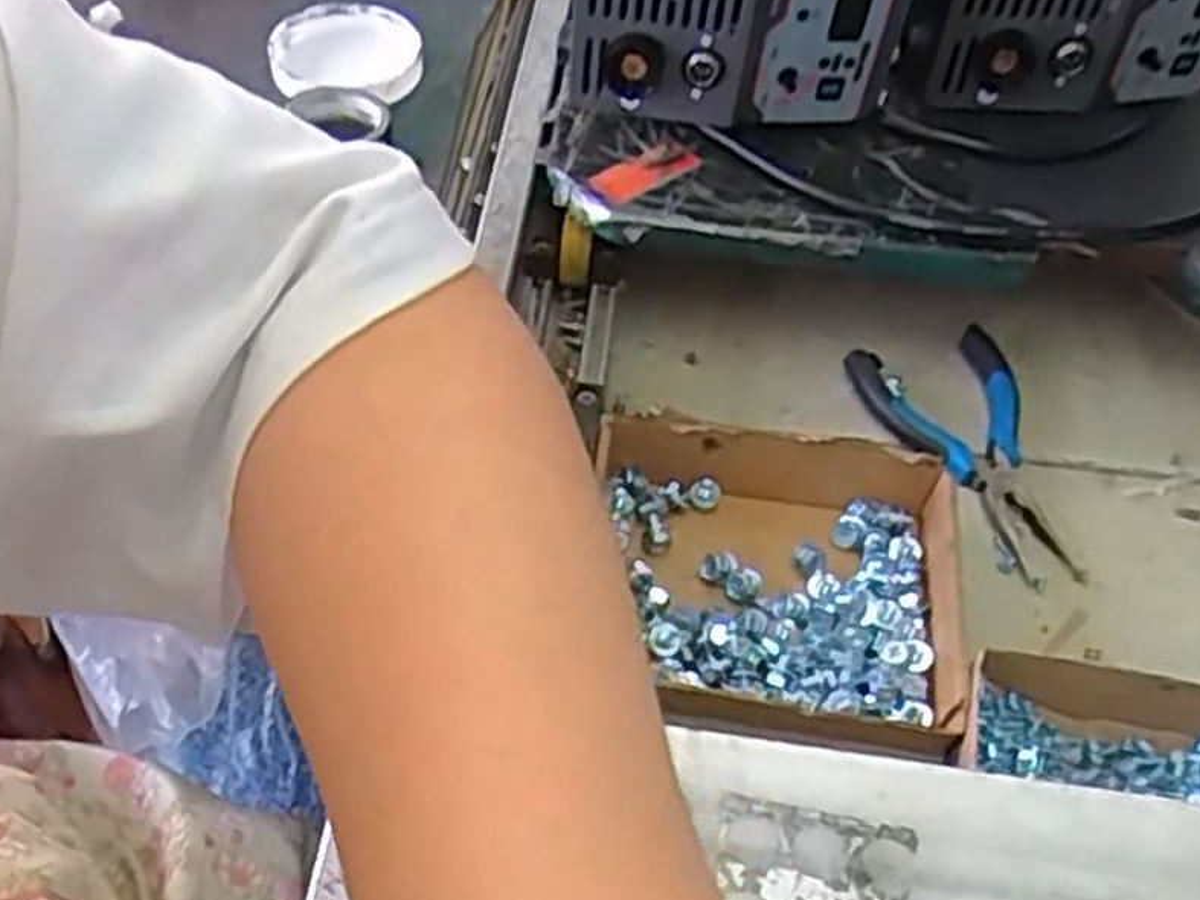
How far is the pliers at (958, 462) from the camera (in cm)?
59.8
